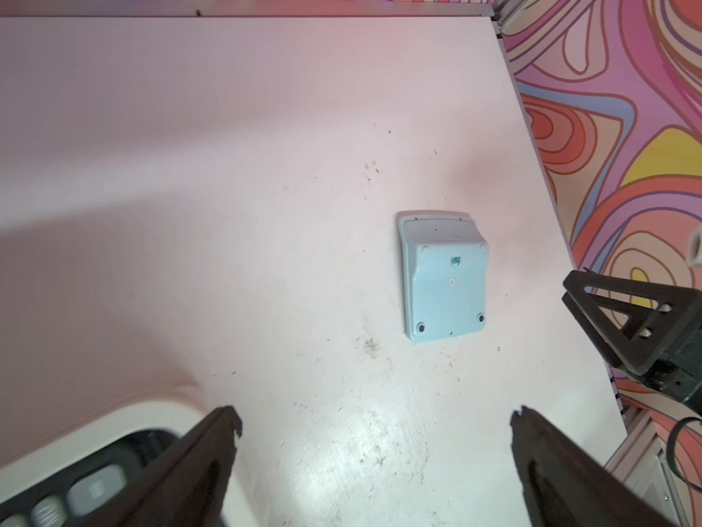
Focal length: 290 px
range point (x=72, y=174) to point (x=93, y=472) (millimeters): 212
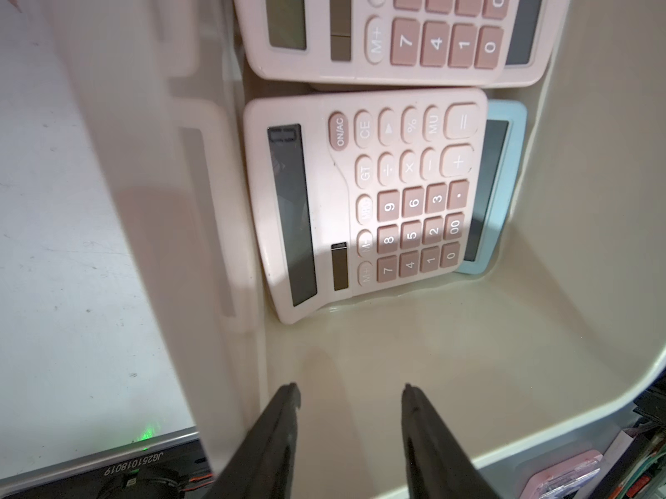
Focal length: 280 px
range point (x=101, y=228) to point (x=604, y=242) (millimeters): 296
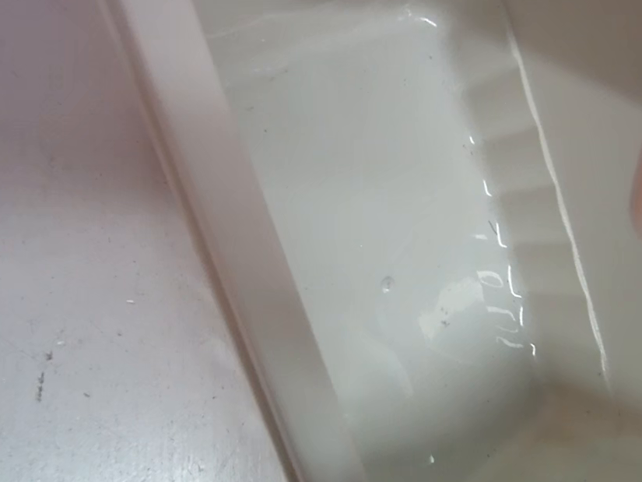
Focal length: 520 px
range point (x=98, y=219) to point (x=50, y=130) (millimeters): 37
